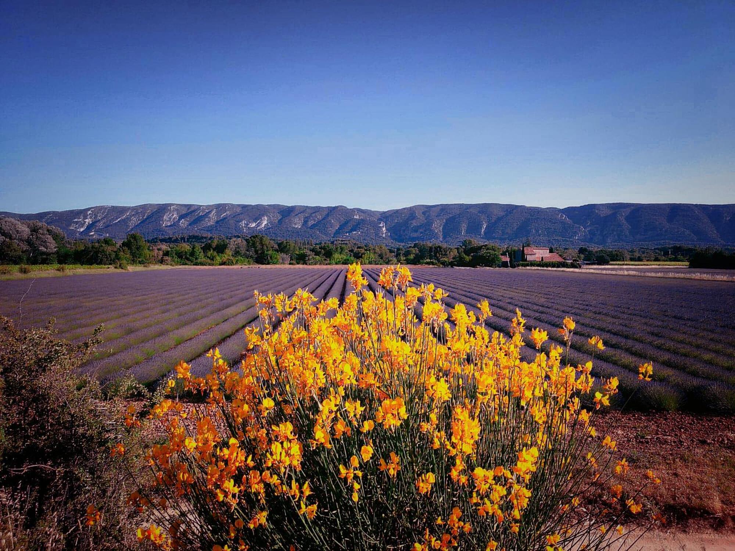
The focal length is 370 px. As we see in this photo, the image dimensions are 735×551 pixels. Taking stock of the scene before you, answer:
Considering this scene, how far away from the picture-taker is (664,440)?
4336 mm

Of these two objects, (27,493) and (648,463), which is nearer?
(27,493)

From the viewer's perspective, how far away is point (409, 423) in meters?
1.74

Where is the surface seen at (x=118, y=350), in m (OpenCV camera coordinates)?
(-5.41, 1.64, 7.96)

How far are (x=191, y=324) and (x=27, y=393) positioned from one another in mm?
8497

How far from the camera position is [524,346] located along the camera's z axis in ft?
26.6

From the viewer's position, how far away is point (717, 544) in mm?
2678

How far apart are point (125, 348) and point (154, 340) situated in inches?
25.1

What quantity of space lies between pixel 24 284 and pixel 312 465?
31.2 m

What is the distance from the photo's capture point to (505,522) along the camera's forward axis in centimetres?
161

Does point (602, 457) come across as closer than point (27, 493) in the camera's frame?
No

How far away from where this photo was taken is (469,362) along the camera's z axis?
2.95m

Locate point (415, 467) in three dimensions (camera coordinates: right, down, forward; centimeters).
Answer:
(22, 86, 164)

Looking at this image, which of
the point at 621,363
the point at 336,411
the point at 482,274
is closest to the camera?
the point at 336,411

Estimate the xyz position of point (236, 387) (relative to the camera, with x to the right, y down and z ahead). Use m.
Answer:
(-0.64, 0.54, 1.78)

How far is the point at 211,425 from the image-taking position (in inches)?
61.0

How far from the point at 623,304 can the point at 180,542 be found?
1643cm

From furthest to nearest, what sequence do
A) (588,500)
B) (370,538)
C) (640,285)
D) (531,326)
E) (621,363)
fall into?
1. (640,285)
2. (531,326)
3. (621,363)
4. (588,500)
5. (370,538)

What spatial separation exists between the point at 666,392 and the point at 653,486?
8.80ft

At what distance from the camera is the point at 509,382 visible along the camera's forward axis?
2113 mm

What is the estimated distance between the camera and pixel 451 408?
6.74ft

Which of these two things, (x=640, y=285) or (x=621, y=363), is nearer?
(x=621, y=363)

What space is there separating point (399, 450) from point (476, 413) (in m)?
0.45
